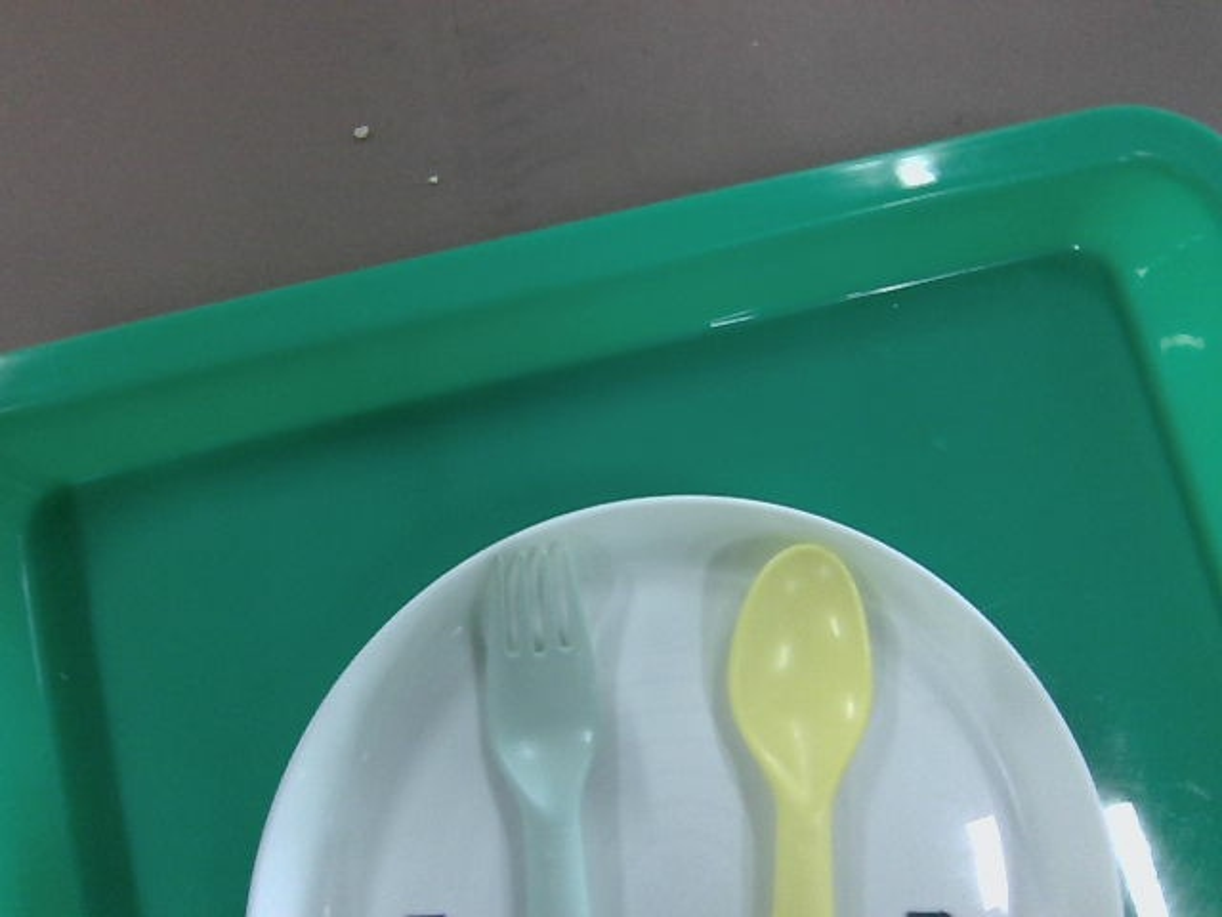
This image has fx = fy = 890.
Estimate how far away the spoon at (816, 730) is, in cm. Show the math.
True size: about 2.9 cm
Edge pixels: (739, 730), (865, 730)
Apparent size = 865 - 739 = 126 px
Distance = focal length * true size / apparent size = 890 * 2.9 / 126 = 20.5 cm
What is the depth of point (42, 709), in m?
0.202
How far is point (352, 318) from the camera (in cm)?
19.5
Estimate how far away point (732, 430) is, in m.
0.225
